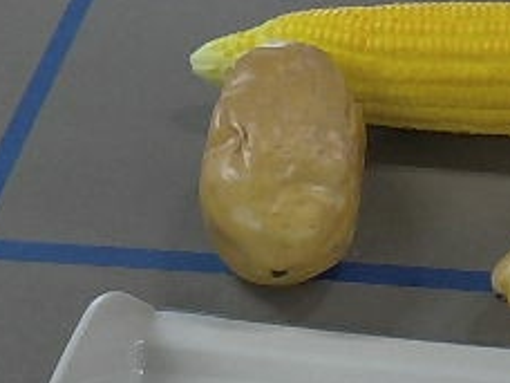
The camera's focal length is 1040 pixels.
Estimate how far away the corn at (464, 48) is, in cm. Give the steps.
Real size ≈ 4.7 cm
Endpoints: (464, 3), (464, 131)
Size in the image = 131 - 3 = 128 px
Distance from the camera = focal length · real size / size in the image = 1040 · 4.7 / 128 = 38.2 cm
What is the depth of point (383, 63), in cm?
39.0
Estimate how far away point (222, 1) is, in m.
0.486
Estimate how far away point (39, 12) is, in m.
0.483
